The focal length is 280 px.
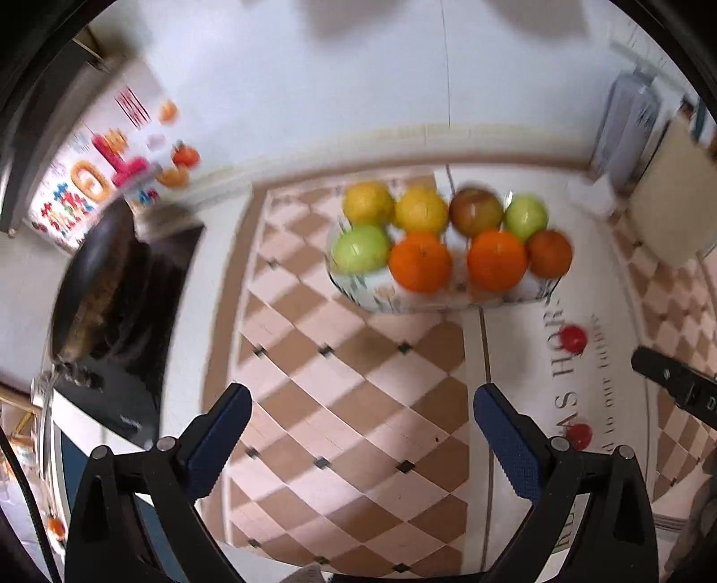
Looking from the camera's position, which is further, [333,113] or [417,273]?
[333,113]

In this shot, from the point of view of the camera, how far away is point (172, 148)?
1.133 ft

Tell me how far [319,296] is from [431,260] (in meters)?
0.14

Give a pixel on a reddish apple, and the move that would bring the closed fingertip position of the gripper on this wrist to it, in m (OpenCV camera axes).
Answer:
[476, 211], offset (0.123, -0.135, 0.134)

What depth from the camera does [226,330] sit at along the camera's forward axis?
33.9 centimetres

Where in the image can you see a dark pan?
(97, 278)

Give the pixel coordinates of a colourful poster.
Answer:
[90, 180]

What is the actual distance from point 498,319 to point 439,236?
114 millimetres

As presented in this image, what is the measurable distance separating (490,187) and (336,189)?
0.772 feet

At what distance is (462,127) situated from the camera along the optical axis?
347 mm

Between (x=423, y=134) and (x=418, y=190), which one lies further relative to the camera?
(x=423, y=134)

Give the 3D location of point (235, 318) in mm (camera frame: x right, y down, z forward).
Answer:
(-170, 18, 344)

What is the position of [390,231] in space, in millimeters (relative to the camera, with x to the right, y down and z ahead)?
(33, -84, 307)

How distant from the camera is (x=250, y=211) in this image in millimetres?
424

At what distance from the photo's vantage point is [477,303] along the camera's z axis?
27.0cm

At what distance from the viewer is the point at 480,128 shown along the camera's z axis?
1.123 ft

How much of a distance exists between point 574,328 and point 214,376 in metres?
0.44

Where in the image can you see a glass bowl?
(381, 298)

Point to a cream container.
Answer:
(672, 202)

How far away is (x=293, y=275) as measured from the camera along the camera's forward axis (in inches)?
13.82

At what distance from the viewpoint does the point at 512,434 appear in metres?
0.07
